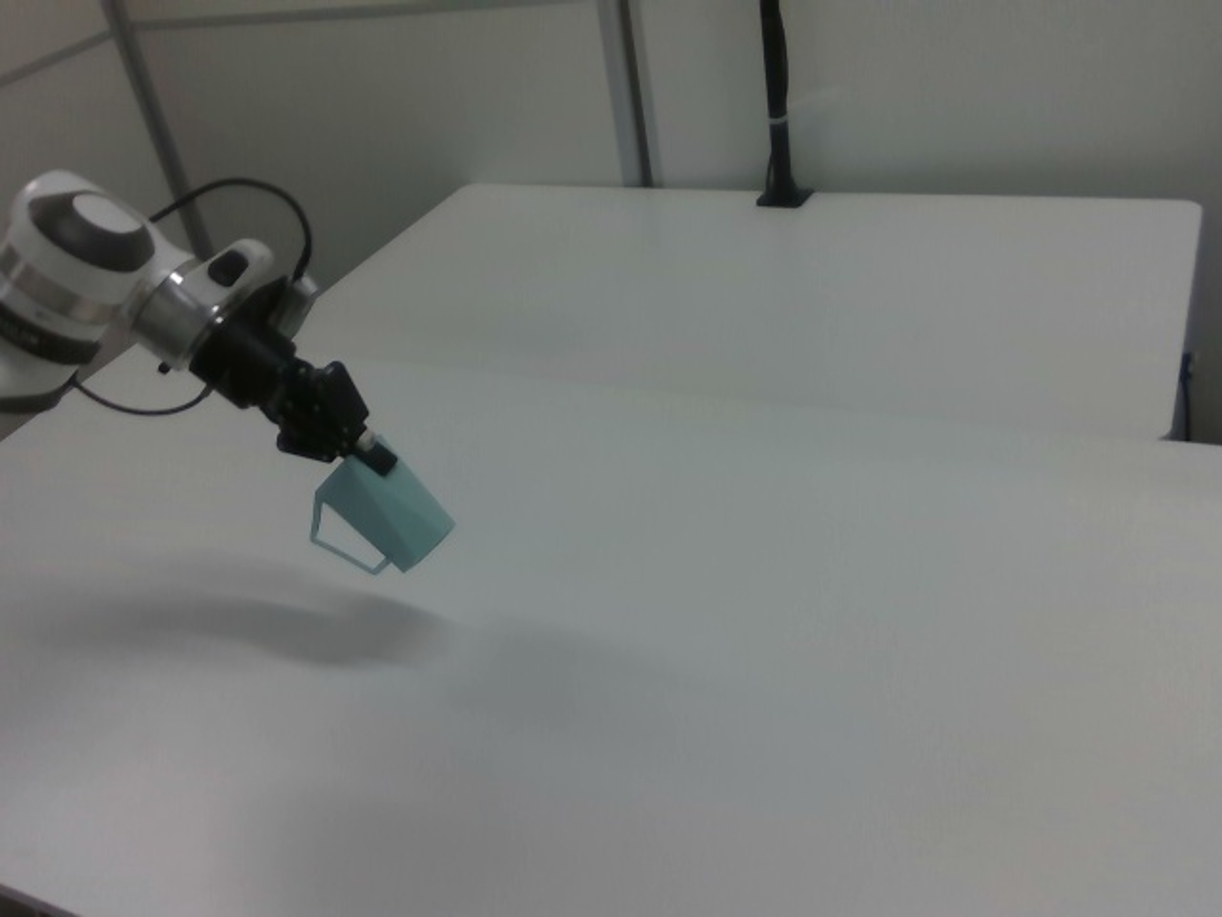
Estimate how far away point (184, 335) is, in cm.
95.7
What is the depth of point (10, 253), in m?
0.86
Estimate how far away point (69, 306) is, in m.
0.87
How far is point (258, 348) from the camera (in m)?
0.97
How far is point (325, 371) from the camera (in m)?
0.97
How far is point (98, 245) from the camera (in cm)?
86.2
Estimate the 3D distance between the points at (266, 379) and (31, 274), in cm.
20.1
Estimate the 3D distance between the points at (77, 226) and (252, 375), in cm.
17.9
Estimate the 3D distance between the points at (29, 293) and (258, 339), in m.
0.18
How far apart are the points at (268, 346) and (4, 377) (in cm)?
20.1
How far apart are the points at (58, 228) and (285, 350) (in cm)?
20.1
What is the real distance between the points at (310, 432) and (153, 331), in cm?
15.1
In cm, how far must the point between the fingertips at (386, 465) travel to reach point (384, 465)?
1.0
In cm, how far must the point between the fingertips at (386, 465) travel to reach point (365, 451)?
2.4
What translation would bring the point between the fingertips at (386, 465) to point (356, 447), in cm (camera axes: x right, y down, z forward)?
-2.3, -1.5, -1.6
